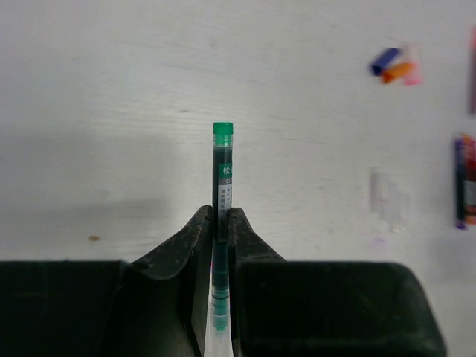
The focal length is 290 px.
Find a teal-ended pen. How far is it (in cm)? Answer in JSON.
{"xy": [222, 129], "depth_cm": 13.2}
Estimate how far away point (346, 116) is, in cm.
25.4
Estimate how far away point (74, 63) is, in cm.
16.5
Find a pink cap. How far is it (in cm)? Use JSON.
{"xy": [413, 77], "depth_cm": 28.2}
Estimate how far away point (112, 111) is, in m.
0.177
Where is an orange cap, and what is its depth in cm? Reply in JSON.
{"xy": [400, 70], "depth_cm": 27.3}
